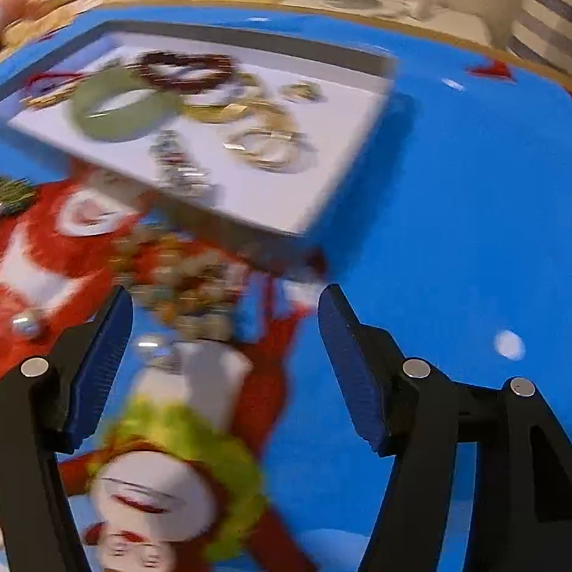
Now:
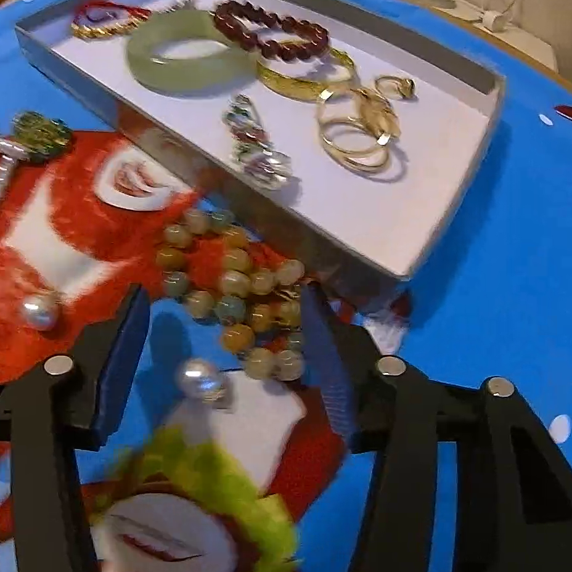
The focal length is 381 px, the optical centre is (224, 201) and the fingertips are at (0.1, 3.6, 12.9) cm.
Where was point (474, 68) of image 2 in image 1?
[364, 56]
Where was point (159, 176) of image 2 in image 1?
[109, 206]
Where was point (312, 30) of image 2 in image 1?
[220, 61]
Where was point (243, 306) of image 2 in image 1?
[174, 289]
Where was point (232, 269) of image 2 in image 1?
[166, 264]
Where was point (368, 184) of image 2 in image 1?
[279, 176]
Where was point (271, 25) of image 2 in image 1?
[186, 65]
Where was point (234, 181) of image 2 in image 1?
[165, 197]
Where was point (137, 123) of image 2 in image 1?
[85, 169]
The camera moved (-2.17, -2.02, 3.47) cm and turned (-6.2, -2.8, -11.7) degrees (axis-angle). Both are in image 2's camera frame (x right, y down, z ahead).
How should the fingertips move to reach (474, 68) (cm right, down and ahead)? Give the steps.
In image 1: (364, 56)
Lens distortion: too large to triangulate
Estimated depth ≈ 18.7 cm
Right of the camera ≈ 15.4 cm
Down from the camera ≈ -8.1 cm
From the fingertips = (right, down, depth) - fingertips = (15.4, -8.1, 18.7) - (0.1, 3.6, 12.9) = (15.3, -11.7, 5.8) cm
Between the fingers? no
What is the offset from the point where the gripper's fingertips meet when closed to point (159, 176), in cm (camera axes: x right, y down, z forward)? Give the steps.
In image 1: (109, 206)
Lens distortion: small
With the camera's turn undone = (109, 206) rotated by (6.2, 2.8, 11.7) degrees = (134, 144)
Shift in y = 144 - 176 = -32 px
Pixels from centre = 144 - 201 = -57 px
Depth = (focal length · move down - pixels from centre · move ahead) / shift = (381 · (-2.02) - (-57) · 3.47) / (-32) = (-769.62 - (-197.79)) / (-32) = -571.83 / (-32) = 17.9 cm
Right of the camera = (x - centre x) · depth / focal length = (159 - 224) · 17.9 / 381 = -3.1 cm
Down from the camera = (y - centre y) · depth / focal length = (176 - 201) · 17.9 / 381 = -1.2 cm
From the fingertips = (right, down, depth) - fingertips = (-3.1, -1.2, 17.9) - (0.1, 3.6, 12.9) = (-3.2, -4.8, 5.0) cm
Between the fingers? no
